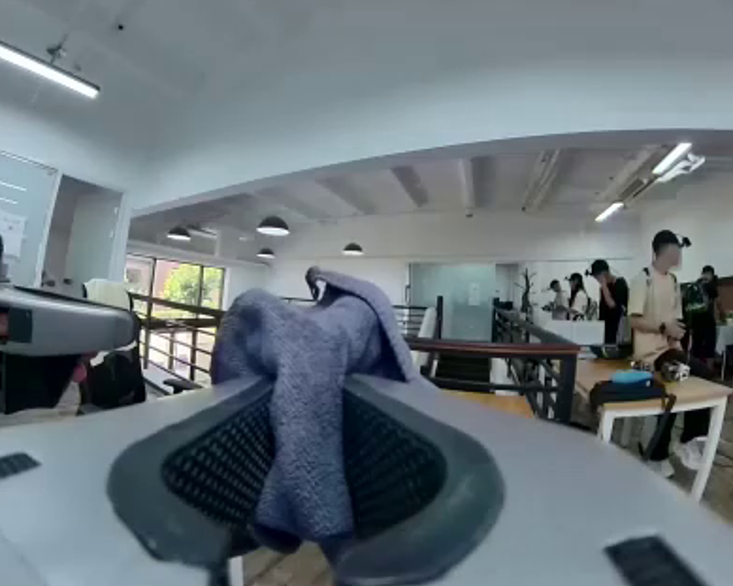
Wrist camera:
depth reading for pixel <213, 232> ... 5.71 meters
closest to lens, pixel <455, 53> or pixel <358, 358> ... pixel <358, 358>
range to pixel <164, 389> ... 2.41 meters
pixel <389, 266> depth (from camera) ... 6.81 meters
closer one (pixel <549, 157>, pixel <293, 142>) ... pixel <293, 142>
range pixel <389, 266> to pixel <549, 157> ... 4.05 meters
